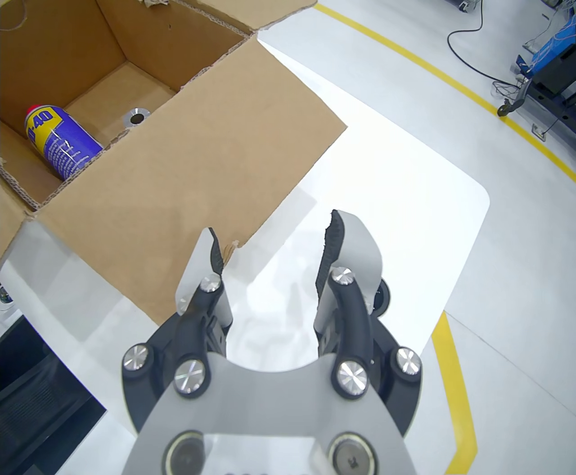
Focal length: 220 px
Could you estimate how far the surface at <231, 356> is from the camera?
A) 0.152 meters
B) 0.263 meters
B
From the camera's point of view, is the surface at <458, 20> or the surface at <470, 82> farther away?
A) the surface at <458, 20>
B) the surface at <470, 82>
A
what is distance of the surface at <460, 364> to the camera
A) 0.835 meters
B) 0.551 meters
A
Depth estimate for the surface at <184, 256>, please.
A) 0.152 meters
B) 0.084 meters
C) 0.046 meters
A
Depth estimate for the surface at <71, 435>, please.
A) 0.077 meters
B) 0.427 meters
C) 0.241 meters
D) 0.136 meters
B
